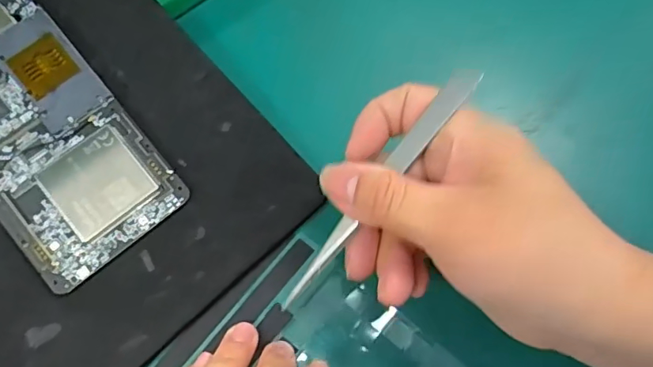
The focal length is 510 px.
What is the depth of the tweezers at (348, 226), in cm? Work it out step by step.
Edge pixels: (473, 70), (283, 309)
Actual span across the view ≈ 12.4 cm
Span in pixels = √((473 - 283)² + (309 - 70)²) = 305 px
Depth = focal length × actual span / span in pixels = 510 × 12.4 / 305 = 20.7 cm
